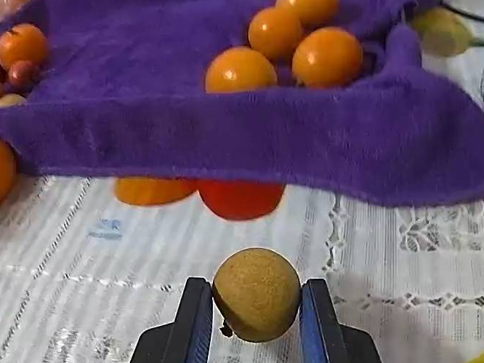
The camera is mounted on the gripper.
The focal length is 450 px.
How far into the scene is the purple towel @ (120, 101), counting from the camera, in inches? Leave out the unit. 7.5
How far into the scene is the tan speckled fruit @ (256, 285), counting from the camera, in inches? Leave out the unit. 4.4
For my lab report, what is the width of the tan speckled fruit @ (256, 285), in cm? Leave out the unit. 2.2
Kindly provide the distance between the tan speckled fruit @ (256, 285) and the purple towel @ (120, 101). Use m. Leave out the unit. 0.118
